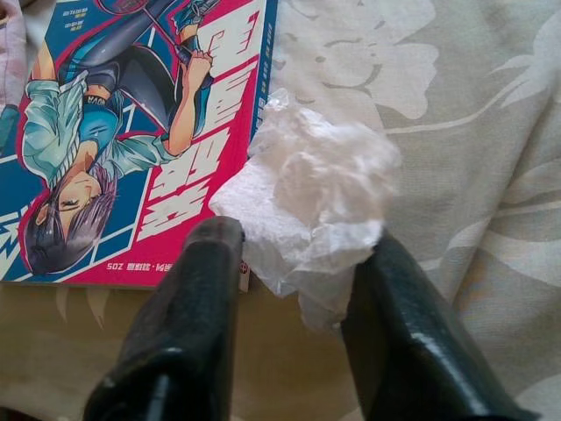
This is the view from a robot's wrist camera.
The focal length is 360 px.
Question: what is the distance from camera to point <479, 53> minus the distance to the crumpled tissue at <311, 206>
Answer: 4.8 centimetres

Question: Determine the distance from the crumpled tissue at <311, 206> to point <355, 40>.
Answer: 10.9 centimetres

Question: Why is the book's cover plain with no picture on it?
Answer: It isn't plain; it shows an illustrated character.

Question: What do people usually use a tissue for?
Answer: It is used for wiping or blowing the nose and cleaning up small messes.

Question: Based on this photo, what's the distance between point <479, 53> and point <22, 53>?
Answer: 28.1 centimetres

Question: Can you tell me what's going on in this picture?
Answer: A dark two-fingered gripper is at a crumpled white tissue above patterned fabric, with a colorful illustrated book lying nearby.

